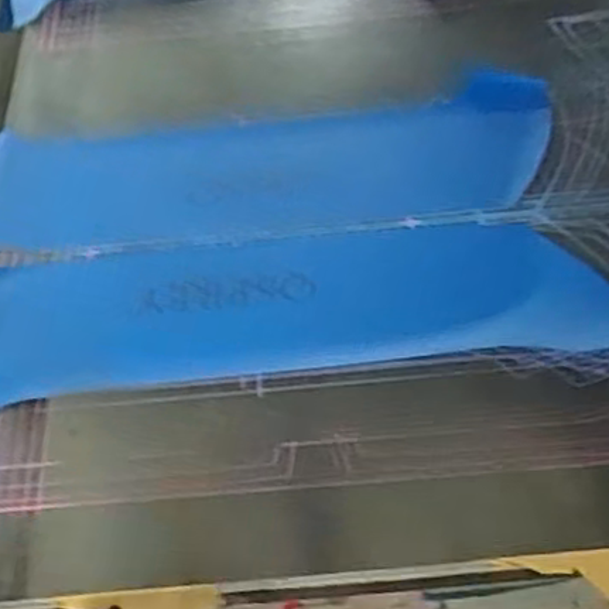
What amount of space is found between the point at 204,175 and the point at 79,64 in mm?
206

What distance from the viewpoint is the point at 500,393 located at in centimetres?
58.7

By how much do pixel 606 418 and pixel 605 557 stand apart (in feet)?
0.364

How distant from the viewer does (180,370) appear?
60.5 centimetres

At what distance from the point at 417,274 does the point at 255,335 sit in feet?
0.417

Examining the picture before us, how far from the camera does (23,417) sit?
581 mm

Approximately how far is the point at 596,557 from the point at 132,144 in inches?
19.22

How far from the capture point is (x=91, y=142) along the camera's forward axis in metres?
0.766

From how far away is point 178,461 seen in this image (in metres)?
0.560

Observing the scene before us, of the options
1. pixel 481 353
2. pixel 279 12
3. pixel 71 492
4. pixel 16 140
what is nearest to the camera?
pixel 71 492

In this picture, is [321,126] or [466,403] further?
[321,126]

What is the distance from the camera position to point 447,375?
1.955 ft

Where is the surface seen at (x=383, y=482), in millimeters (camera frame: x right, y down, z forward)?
(47, 106, 543)

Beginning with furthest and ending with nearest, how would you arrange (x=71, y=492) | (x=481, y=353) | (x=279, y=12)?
(x=279, y=12) → (x=481, y=353) → (x=71, y=492)

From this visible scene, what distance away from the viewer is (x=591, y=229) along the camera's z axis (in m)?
0.675

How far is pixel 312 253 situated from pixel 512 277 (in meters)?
0.143

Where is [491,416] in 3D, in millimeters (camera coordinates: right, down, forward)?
(116, 70, 575)

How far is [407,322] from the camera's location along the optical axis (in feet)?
2.046

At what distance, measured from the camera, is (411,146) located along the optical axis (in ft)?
2.456

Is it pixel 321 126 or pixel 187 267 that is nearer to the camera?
pixel 187 267

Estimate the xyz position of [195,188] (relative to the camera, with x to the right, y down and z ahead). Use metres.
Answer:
(-0.086, -0.092, 0.718)

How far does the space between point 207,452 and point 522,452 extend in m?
0.192
